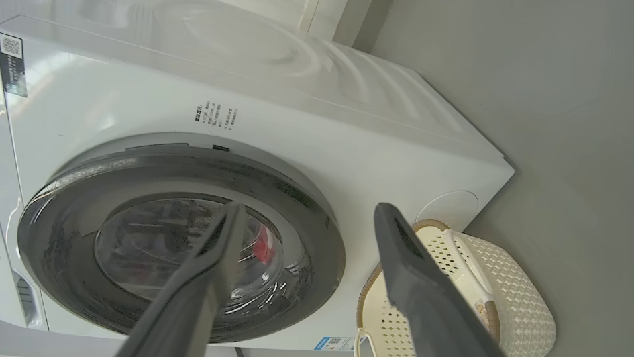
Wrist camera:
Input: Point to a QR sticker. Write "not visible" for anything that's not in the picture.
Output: column 10, row 45
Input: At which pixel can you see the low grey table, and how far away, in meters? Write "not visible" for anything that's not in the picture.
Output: not visible
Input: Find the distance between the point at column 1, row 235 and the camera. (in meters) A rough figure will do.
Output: 0.46 m
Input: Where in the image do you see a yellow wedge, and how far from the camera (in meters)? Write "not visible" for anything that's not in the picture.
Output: not visible
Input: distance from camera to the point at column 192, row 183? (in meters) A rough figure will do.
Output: 0.41 m
